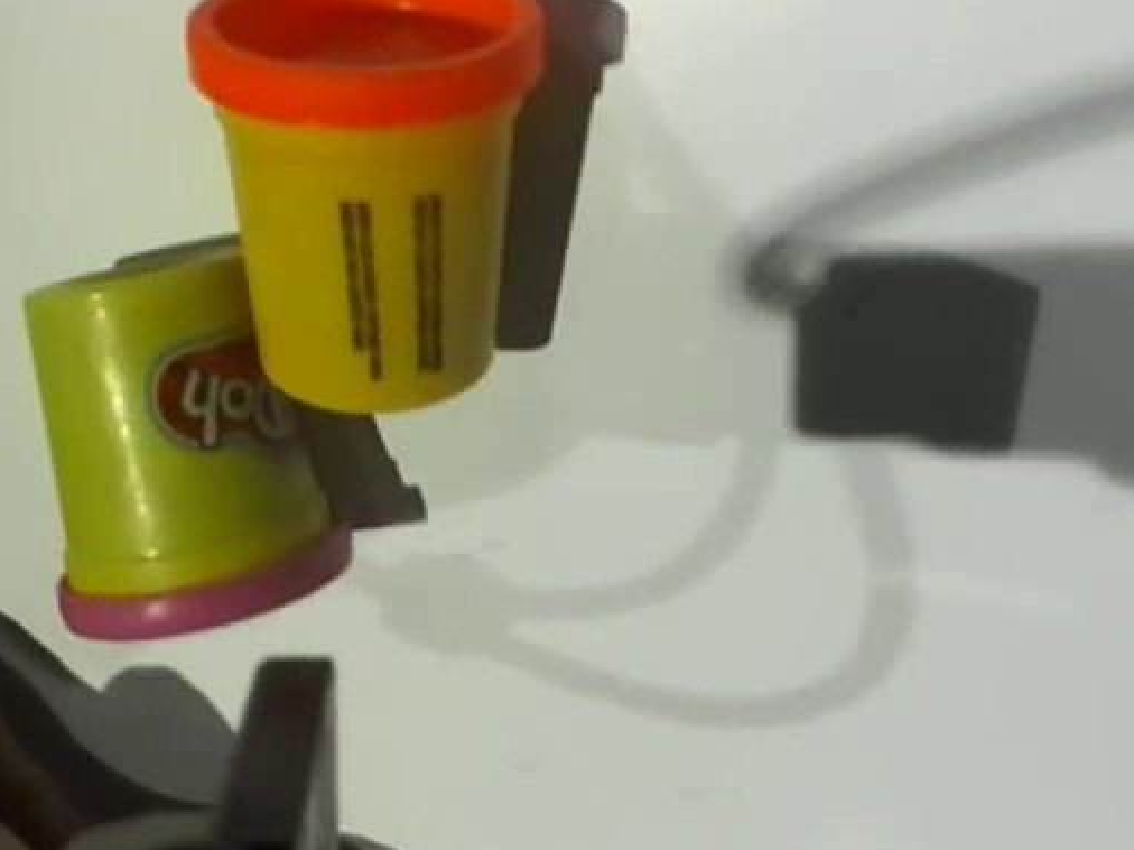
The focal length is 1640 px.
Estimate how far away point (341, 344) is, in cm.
24.3
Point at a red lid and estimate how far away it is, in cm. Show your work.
Position in the image: (348, 41)
Opposite edges: (189, 45), (543, 45)
Size in pixels = 543 - 189 = 354 px
Physical size ~ 4.9 cm
Depth = focal length * physical size / size in pixels = 1640 * 4.9 / 354 = 22.7 cm
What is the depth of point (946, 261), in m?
0.251
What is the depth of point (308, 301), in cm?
24.0
